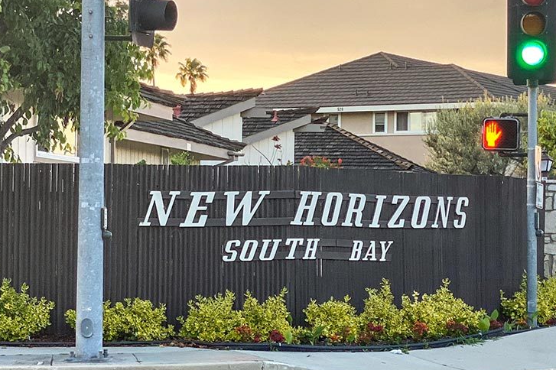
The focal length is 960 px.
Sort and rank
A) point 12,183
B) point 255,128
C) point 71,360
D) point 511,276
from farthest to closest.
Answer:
point 255,128 → point 511,276 → point 12,183 → point 71,360

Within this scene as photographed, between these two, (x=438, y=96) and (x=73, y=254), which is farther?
(x=438, y=96)

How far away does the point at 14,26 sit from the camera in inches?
434

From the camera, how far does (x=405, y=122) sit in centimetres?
4683

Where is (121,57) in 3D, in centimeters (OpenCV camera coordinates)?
(-192, -156, 1176)

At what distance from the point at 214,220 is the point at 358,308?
2.36 meters

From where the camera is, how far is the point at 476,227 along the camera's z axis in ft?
48.1

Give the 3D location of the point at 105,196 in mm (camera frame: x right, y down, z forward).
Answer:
(-2174, 149, 12056)

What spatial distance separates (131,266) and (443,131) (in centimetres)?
3078

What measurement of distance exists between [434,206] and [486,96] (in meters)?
29.9

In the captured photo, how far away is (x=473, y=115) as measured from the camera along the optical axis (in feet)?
133

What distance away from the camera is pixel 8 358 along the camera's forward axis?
997 cm

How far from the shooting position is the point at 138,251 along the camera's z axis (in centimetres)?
1222

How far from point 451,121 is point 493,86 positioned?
27.2ft

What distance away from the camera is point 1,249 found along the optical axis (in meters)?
12.0

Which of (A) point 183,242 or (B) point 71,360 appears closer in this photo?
(B) point 71,360

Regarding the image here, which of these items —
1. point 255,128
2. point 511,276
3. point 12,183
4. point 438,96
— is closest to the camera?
point 12,183

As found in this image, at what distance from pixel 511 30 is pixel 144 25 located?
519 centimetres

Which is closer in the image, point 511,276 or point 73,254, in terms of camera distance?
point 73,254

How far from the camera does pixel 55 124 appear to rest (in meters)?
11.8

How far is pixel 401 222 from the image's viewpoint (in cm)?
1356

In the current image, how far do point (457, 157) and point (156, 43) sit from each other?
30.1 metres

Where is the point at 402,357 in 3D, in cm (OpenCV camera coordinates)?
(150, 207, 1148)
